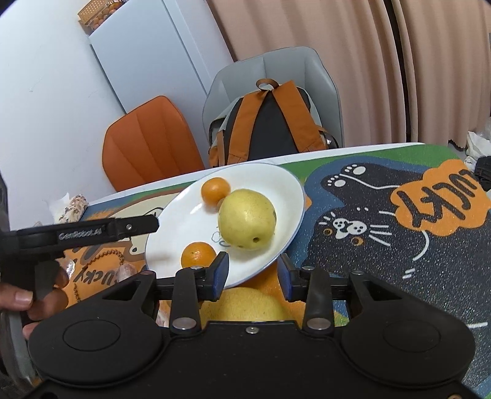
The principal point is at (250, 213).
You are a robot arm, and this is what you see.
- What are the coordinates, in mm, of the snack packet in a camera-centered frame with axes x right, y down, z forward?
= -554, 17, 550
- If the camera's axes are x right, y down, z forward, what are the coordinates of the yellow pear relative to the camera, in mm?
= -5, 21, 220
